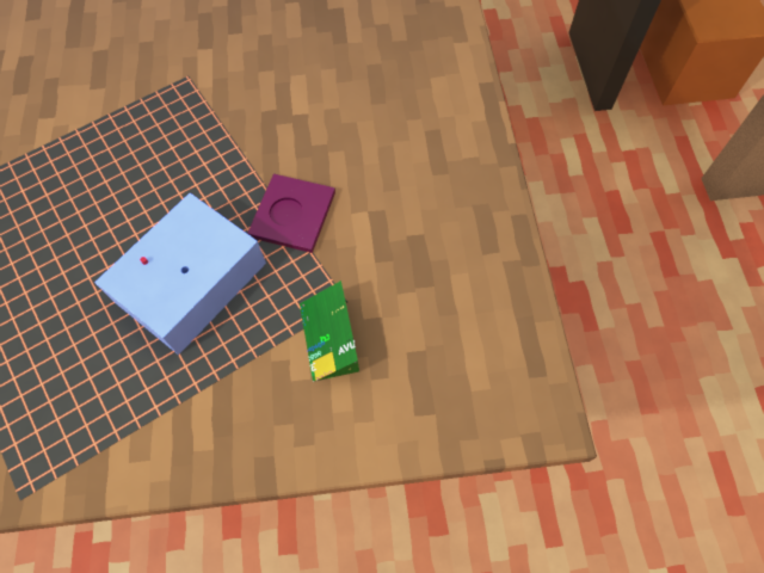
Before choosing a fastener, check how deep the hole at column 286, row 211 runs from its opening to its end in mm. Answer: 5
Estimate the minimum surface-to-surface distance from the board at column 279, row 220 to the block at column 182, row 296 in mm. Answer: 13
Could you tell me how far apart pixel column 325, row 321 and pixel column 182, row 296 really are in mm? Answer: 149
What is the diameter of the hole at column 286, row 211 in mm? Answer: 39
